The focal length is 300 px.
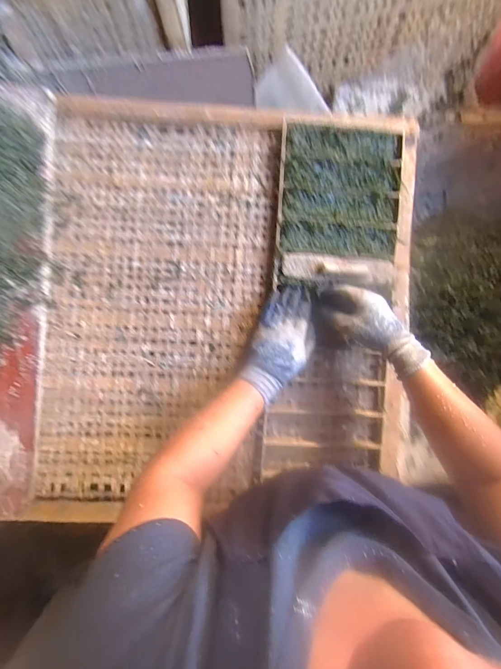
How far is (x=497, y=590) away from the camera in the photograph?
0.22 m

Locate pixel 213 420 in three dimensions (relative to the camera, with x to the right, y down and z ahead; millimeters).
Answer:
(-53, 122, 424)

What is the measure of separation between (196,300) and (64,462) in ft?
1.29

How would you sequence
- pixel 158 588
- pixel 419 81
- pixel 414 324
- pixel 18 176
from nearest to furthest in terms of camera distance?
pixel 158 588 < pixel 18 176 < pixel 414 324 < pixel 419 81

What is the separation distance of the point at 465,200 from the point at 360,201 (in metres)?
0.53

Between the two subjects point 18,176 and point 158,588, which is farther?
point 18,176

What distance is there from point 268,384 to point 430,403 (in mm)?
235

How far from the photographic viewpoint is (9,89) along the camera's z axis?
0.56 m

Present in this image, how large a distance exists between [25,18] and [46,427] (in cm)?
88.8

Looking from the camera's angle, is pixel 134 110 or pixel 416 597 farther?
pixel 134 110

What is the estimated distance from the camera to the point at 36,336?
554 mm

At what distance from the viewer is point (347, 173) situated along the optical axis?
0.56m

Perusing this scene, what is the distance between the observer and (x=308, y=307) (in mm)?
546

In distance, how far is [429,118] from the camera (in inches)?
33.73

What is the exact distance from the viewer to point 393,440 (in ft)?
1.91

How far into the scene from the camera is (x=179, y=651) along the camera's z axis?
0.569ft

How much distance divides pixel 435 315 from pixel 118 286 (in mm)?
677

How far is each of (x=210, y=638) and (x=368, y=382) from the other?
487mm

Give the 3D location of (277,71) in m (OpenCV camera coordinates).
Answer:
(0.064, -0.624, 0.710)

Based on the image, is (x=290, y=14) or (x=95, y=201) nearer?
(x=95, y=201)

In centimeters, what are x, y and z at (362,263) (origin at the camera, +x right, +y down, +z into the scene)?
(20.7, -13.1, 55.4)

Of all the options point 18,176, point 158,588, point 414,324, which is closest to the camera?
point 158,588

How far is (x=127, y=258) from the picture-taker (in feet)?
1.88
